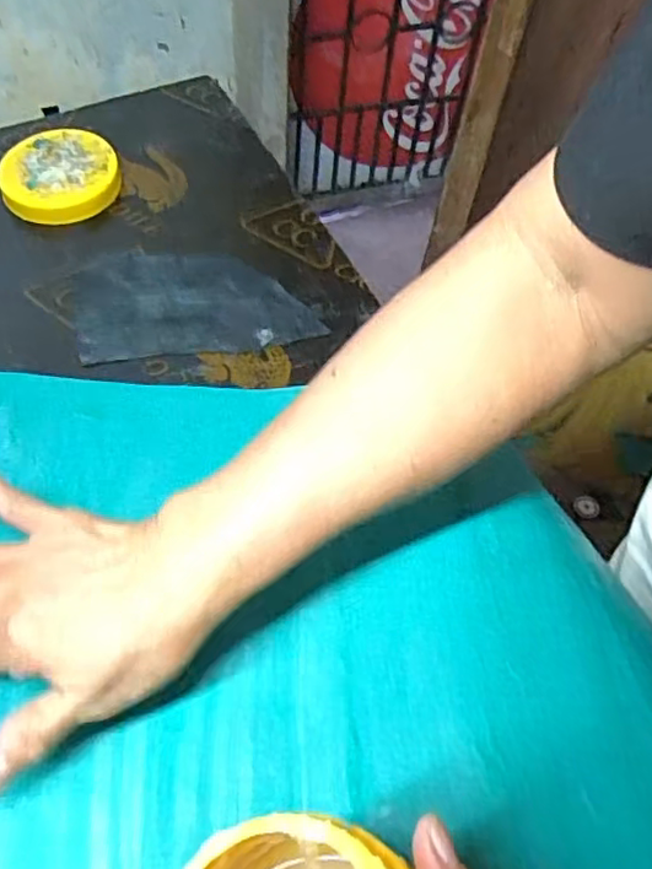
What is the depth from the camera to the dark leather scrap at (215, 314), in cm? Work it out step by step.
Opposite edges: (73, 329), (314, 310)
Actual size across the view ~ 16.8 cm
Size in the image = sqrt((314 - 73)**2 + (329 - 310)**2) = 242 px
Focal length ~ 730 px
Distance from the camera = focal length * actual size / size in the image = 730 * 16.8 / 242 = 50.7 cm
